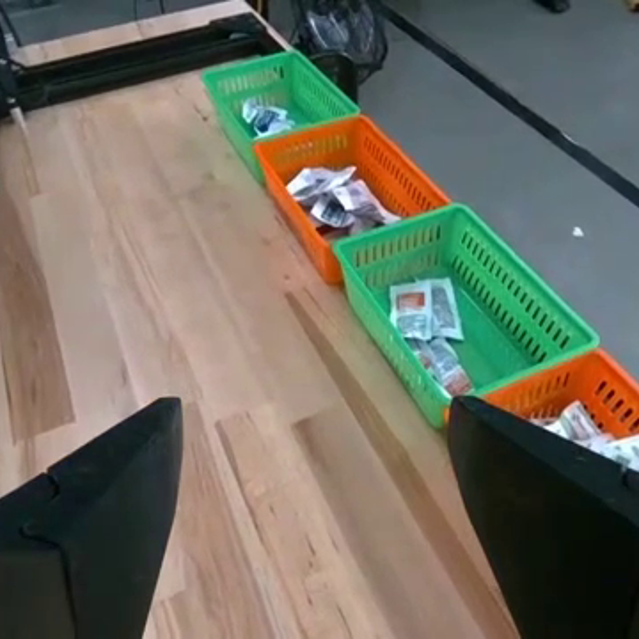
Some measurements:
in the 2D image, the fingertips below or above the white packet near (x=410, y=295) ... below
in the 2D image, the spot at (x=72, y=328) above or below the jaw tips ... above
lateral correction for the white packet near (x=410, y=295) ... right
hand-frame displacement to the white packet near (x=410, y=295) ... right 9.7 cm, then down 8.3 cm, then forward 32.5 cm
